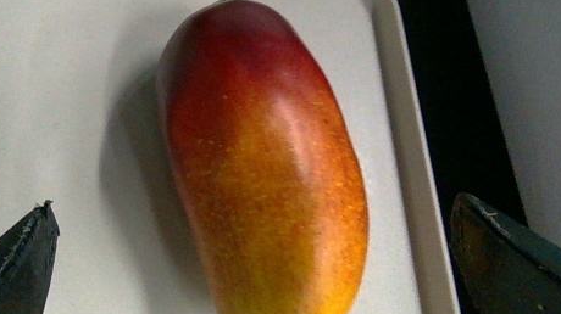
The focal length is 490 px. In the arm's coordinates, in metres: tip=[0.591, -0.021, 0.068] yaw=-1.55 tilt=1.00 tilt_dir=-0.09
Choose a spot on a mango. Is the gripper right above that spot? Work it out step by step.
Mango: pixel (265, 175)
Going straight down, the gripper lands at: (217, 247)
Gap right in the picture ≈ 0.011 m
Gap up in the picture ≈ 0.017 m
Picture right, in the arm's axes = (cos(yaw), sin(yaw)) = (cos(-1.55), sin(-1.55)) = (0.021, -1.000)
Picture up, in the arm's axes = (-sin(yaw), cos(yaw)) = (1.000, 0.021)
Move = gap right × picture right + gap up × picture up = 0.011 × (0.021, -1.000) + 0.017 × (1.000, 0.021) = (0.017, -0.011) m
New position = tip + move = (0.591, -0.021) + (0.017, -0.011) = (0.608, -0.032) m
Distance to move = √(0.017² + (-0.011)²) = 0.02025 m
Lined up (within 0.02 m)? 0.02025 ≥ 0.02, so no
